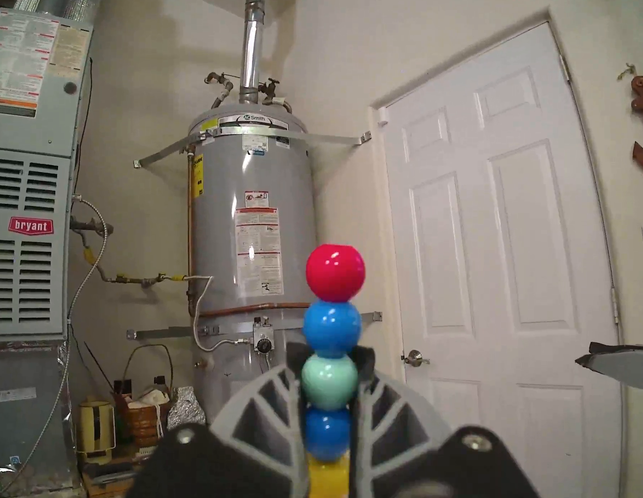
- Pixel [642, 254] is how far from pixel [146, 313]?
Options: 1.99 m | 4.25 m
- 1.99 m
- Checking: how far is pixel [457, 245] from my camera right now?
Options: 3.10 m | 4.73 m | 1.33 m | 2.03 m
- 1.33 m
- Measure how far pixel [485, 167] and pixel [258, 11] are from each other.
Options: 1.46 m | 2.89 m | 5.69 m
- 1.46 m
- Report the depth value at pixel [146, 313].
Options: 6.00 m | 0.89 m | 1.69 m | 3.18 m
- 1.69 m
